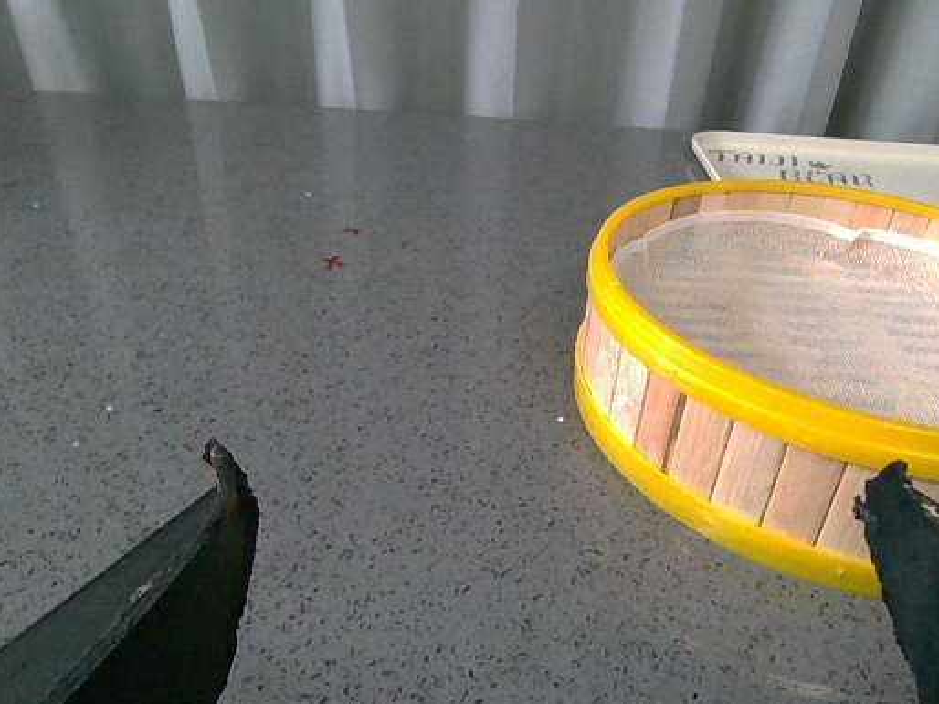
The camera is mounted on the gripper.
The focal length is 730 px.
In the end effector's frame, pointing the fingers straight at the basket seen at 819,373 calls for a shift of 0.13 meters to the right and 0.09 meters down.
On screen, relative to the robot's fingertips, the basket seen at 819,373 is higher.
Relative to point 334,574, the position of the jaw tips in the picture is higher.
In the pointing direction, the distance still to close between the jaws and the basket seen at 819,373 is 0.18 meters.
